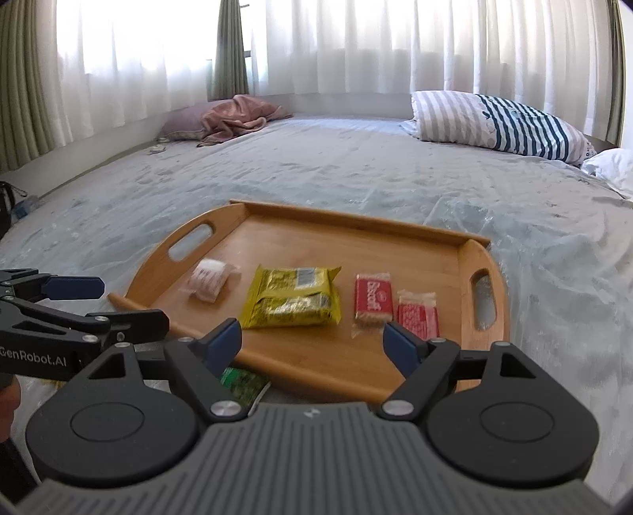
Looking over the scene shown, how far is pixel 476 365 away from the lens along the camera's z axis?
80 millimetres

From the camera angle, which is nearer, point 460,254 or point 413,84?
point 460,254

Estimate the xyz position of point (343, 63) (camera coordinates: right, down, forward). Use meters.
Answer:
(0.159, -1.029, 1.365)

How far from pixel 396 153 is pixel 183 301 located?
710 mm

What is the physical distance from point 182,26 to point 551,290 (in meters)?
1.714

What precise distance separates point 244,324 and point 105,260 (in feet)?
0.800

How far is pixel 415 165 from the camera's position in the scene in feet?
2.236

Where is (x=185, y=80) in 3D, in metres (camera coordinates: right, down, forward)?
(-0.647, -0.871, 1.203)

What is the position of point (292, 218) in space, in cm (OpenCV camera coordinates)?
(-3.0, -4.9, 41.0)

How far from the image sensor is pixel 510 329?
0.690 feet

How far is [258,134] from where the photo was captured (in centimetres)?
107.5

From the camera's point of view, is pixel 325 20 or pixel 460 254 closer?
pixel 460 254

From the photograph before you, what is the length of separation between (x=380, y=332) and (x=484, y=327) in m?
0.092

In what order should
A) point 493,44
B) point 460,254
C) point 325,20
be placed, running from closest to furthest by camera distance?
point 460,254 < point 493,44 < point 325,20

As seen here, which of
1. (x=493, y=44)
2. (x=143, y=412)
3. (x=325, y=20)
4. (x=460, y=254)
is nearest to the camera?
(x=143, y=412)

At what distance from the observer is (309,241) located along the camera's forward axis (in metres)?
0.362

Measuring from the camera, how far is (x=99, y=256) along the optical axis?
0.333m

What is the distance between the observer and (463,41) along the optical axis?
106.7 centimetres

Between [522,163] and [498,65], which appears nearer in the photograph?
[522,163]

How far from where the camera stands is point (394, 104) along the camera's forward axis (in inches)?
55.12

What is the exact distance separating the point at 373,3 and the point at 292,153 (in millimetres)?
1138

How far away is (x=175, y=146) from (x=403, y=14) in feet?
4.255

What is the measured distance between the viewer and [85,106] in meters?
0.749
